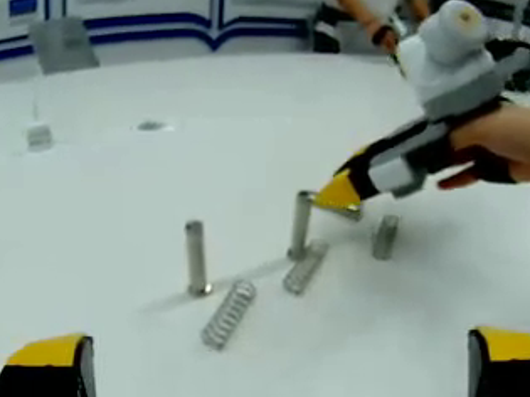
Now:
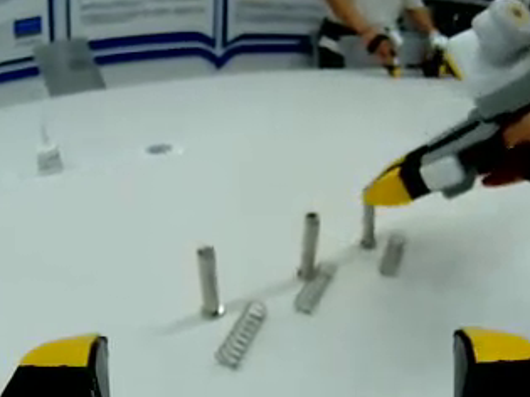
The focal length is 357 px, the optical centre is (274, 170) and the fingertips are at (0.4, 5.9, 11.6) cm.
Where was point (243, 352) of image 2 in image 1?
[230, 332]
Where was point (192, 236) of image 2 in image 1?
[180, 211]
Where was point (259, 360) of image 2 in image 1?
[248, 342]
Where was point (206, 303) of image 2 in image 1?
[192, 281]
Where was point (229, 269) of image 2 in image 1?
[217, 246]
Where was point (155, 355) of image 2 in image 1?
[141, 336]
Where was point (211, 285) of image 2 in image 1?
[198, 261]
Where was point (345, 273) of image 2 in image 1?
[337, 254]
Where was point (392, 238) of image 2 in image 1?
[386, 219]
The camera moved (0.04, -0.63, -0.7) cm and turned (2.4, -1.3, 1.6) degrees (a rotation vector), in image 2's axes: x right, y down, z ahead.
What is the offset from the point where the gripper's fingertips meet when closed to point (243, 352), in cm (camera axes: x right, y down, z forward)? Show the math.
Same point in image 1: (230, 332)
Lens distortion: too large to triangulate
Depth by eye ≈ 21.2 cm
Right of the camera ≈ -2.0 cm
Down from the camera ≈ 12.0 cm
From the fingertips = (right, down, depth) - fingertips = (-2.0, 12.0, 21.2) - (0.4, 5.9, 11.6) = (-2.4, 6.1, 9.6) cm
Between the fingers? no
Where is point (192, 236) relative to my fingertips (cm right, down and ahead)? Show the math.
Same point in image 1: (180, 211)
Lens distortion: small
With the camera's turn undone = (180, 211) rotated by (-2.4, 1.3, -1.6) degrees = (189, 228)
Shift in y = 228 - 236 = -8 px, too small to triangulate
Depth by eye ≈ 33.4 cm
Right of the camera ≈ -7.9 cm
Down from the camera ≈ 6.4 cm
From the fingertips = (right, down, depth) - fingertips = (-7.9, 6.4, 33.4) - (0.4, 5.9, 11.6) = (-8.3, 0.5, 21.8) cm
Between the fingers? no
